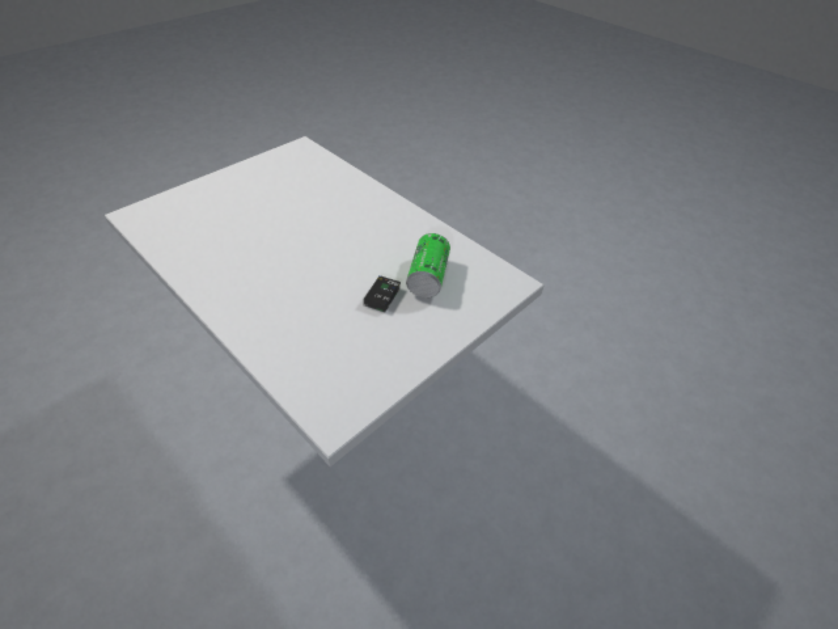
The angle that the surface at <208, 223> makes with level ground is 0 deg.
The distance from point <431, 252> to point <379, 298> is 5.2in.
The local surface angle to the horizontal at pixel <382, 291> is 1 deg.
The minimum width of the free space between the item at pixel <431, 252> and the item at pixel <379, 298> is 0.6in.
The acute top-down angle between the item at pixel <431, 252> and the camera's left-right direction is 79 deg.
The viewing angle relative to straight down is 43 deg.
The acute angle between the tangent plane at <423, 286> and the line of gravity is 0 deg.
